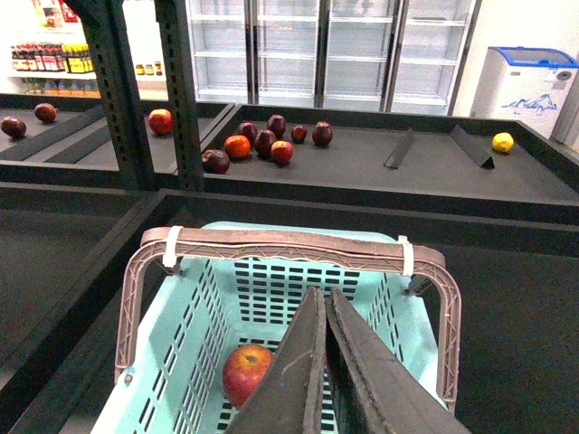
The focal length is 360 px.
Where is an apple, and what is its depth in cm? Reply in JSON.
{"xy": [246, 366], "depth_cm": 46.4}
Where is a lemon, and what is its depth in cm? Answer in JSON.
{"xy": [503, 142], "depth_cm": 130.1}
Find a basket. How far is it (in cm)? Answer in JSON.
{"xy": [228, 300], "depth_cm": 56.6}
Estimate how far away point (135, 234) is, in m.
0.730
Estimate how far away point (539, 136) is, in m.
1.283
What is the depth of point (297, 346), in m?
0.073
